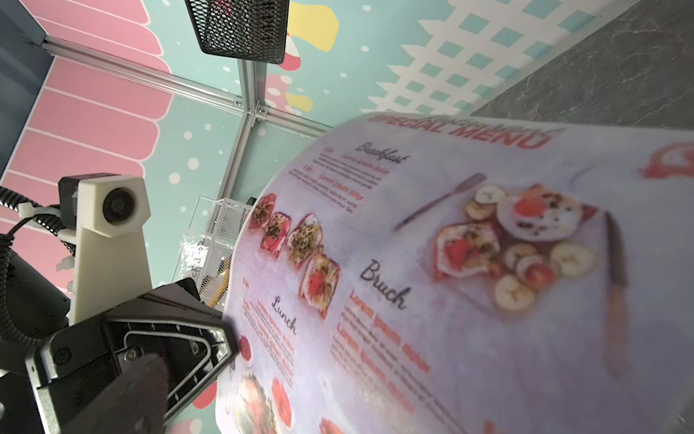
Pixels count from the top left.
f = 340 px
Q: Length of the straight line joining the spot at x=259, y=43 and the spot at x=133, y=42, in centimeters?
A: 59.2 cm
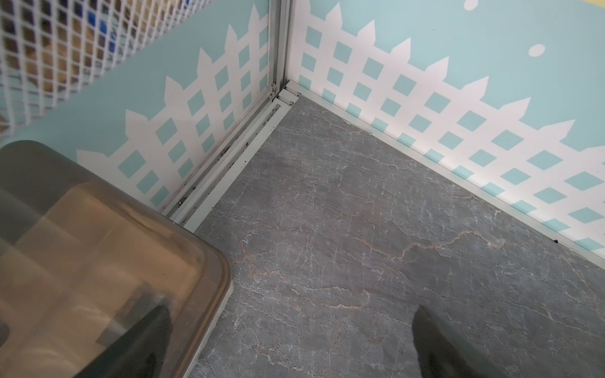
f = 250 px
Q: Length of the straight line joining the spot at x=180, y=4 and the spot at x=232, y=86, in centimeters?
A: 34.6 cm
